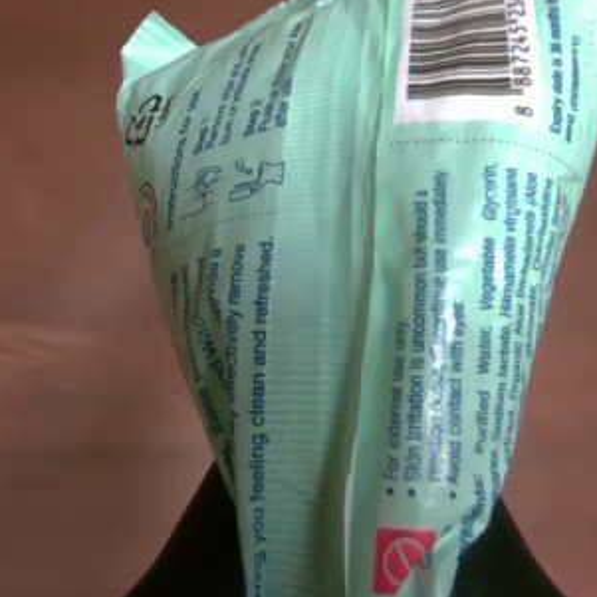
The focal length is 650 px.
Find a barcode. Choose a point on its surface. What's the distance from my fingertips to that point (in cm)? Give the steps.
Where the fingertips would meet: at (325, 474), depth ~ 9.5 cm
Barcode: at (469, 58), depth ~ 7.7 cm
Forward = object depth - fingertip depth = 7.7 - 9.5 = -1.8 cm
Right of the fingertips ~ 1.7 cm
Down from the fingertips ~ -5.6 cm
Straight-line distance = sqrt(forward**2 + right**2 + down**2) = sqrt((-1.8)**2 + 1.7**2 + (-5.6)**2) = 6.1 cm
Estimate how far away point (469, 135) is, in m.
0.07
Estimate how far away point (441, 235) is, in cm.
7.0
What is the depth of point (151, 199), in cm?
8.6
